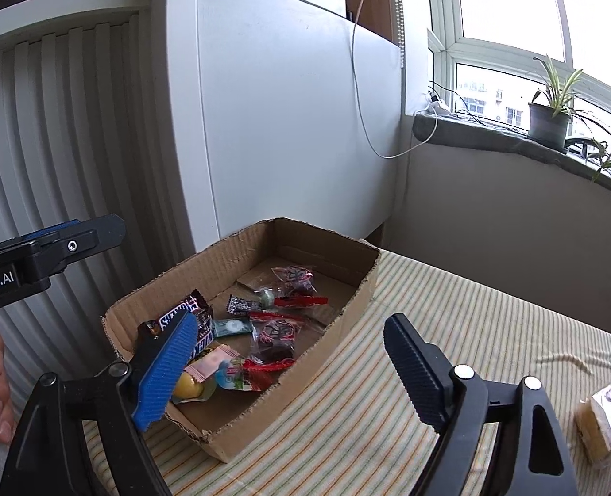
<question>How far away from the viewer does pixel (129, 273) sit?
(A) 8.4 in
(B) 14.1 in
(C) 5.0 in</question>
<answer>B</answer>
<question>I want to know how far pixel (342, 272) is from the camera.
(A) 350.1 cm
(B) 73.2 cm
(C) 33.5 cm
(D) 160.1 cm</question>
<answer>C</answer>
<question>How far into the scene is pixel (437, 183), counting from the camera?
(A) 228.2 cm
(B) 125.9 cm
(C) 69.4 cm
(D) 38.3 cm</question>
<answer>C</answer>
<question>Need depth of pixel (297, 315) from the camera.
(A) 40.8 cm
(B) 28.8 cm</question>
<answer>B</answer>
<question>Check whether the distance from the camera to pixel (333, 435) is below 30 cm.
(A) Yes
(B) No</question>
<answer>A</answer>
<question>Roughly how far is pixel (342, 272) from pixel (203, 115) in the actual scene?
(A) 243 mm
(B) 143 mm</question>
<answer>A</answer>
